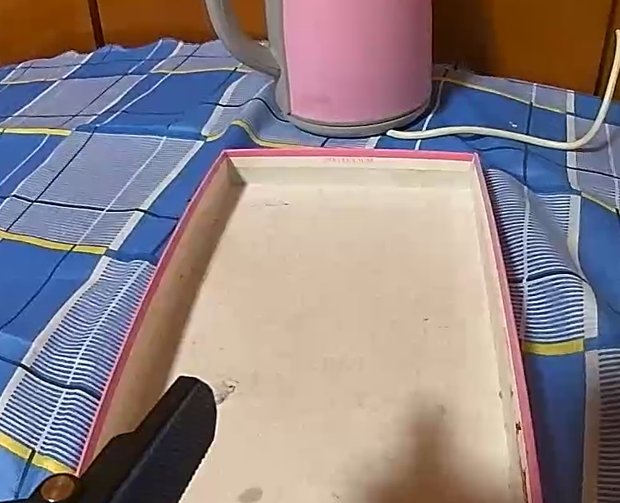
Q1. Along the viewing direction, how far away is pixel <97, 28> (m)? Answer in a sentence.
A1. In this image, the depth of pixel <97, 28> is roughly 0.719 m.

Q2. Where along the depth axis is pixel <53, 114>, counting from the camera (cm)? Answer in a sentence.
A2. In camera coordinates, pixel <53, 114> has a depth of 54.6 cm.

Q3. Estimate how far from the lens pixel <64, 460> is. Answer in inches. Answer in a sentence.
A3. Relative to the camera, pixel <64, 460> sits at a depth of 8.5 in.

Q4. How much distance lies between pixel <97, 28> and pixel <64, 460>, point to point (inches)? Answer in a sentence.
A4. The direct distance between pixel <97, 28> and pixel <64, 460> works out to 28.3 in.

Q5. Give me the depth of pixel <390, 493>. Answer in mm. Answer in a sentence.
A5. Relative to the camera, pixel <390, 493> sits at a depth of 195 mm.

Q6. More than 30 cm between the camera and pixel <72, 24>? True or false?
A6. true

